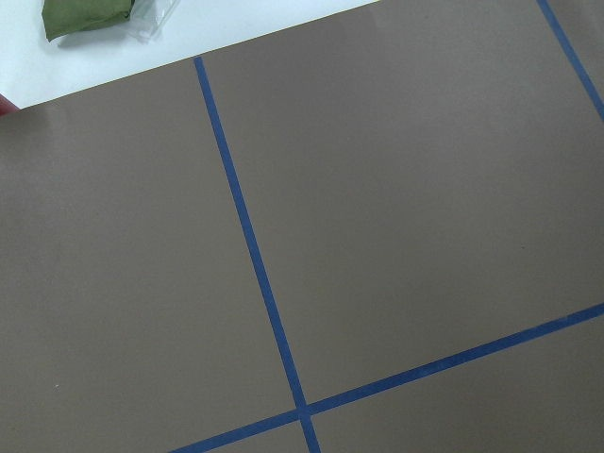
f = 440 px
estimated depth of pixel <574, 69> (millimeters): 485
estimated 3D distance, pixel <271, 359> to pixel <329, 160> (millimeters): 211
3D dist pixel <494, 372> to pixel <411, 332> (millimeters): 84
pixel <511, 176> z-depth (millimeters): 457
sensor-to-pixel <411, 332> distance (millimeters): 422
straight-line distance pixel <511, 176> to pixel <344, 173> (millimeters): 173
